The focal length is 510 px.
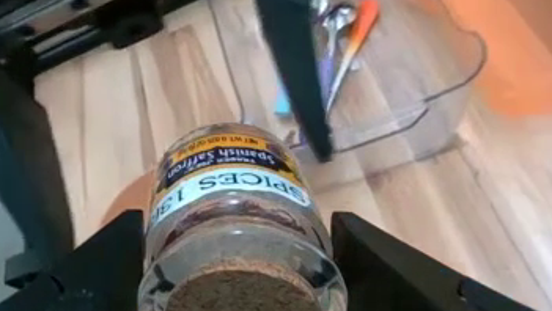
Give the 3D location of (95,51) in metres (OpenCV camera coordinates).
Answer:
(-0.223, -0.129, 0.598)

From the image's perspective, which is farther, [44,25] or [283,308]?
[44,25]

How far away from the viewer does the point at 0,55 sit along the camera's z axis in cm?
15.2

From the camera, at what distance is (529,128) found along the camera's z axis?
43.3 centimetres

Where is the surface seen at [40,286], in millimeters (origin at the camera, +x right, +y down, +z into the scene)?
(-33, 18, 66)

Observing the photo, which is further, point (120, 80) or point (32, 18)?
point (120, 80)

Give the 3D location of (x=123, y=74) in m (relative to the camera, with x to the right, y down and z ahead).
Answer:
(-0.177, -0.094, 0.569)

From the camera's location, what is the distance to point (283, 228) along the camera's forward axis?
0.090 m

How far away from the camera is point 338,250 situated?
10.0cm

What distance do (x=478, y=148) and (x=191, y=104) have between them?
26.7 cm

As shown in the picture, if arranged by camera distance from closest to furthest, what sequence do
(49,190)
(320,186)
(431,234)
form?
(49,190)
(431,234)
(320,186)

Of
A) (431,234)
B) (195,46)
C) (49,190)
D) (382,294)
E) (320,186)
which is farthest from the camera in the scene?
(195,46)

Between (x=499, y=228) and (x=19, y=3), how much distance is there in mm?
366

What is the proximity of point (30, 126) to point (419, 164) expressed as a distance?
1.129ft

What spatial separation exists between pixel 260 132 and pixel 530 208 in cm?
34.1

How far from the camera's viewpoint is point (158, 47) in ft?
1.883

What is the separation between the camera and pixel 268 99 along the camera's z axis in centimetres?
50.4

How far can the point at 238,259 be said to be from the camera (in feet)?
0.280

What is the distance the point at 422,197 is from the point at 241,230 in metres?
0.362

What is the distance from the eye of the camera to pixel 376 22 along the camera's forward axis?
1.684 feet

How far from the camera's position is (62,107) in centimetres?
57.1

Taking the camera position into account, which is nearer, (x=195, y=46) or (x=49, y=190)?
(x=49, y=190)

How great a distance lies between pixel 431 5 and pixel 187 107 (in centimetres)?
25.4
